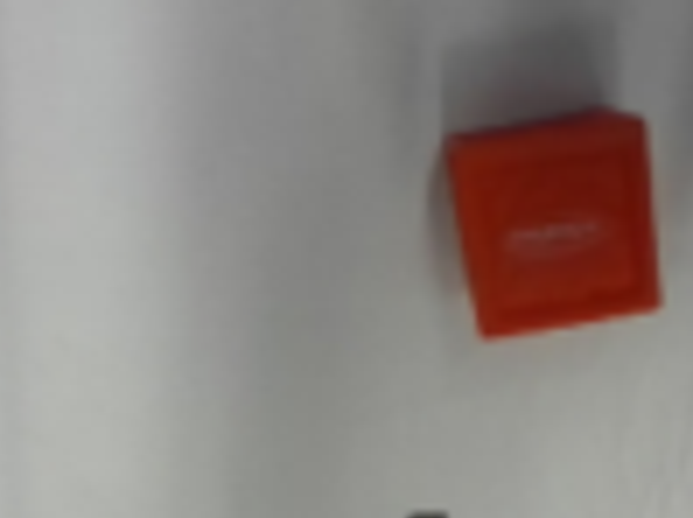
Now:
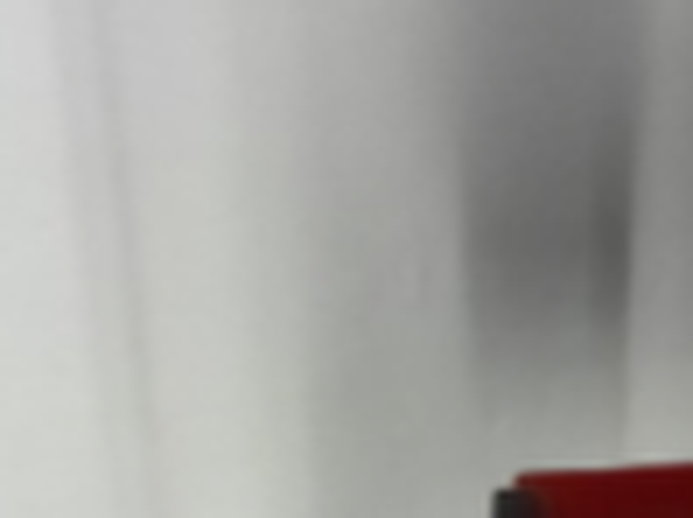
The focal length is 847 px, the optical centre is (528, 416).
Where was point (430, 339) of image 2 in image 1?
hidden
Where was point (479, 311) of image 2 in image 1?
hidden
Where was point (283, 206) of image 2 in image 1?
[399, 29]
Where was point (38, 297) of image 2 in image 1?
[93, 92]
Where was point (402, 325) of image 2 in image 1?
hidden
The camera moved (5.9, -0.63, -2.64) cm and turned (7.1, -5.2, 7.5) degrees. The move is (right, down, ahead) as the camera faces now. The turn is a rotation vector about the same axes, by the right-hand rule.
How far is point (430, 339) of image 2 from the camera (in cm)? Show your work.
Same point in image 1: hidden, so can't triangulate
Depth by eye ≈ 31.6 cm
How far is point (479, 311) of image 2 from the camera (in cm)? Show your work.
Same point in image 1: hidden, so can't triangulate
Depth by eye ≈ 31.4 cm
